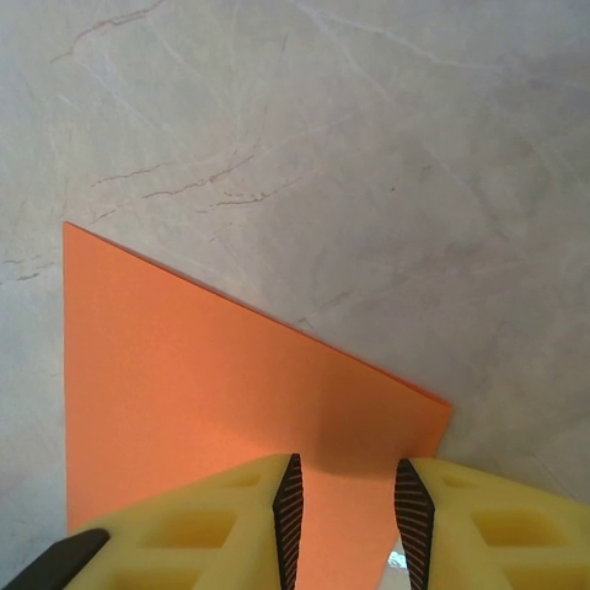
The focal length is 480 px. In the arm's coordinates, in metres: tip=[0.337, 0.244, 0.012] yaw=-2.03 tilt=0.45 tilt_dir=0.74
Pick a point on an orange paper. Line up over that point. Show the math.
Orange paper: pixel (188, 386)
Spot straight below the gripper: (359, 469)
Error right in the image ≈ -0.042 m
Error up in the image ≈ 0.009 m
Image right, in the arm's axes = (cos(yaw), sin(yaw)) = (cos(-2.03), sin(-2.03)) = (-0.443, -0.896)
Image up, in the arm's axes = (-sin(yaw), cos(yaw)) = (0.896, -0.443)
Move = error right × image right + error up × image up = -0.042 × (-0.443, -0.896) + 0.009 × (0.896, -0.443) = (0.027, 0.034) m
New position = tip + move = (0.337, 0.244) + (0.027, 0.034) = (0.364, 0.278) m
Length of the move = √(0.027² + 0.034²) = 0.043 m
Lined up to begin with (within 0.02 m)? 0.043 ≥ 0.02, so no
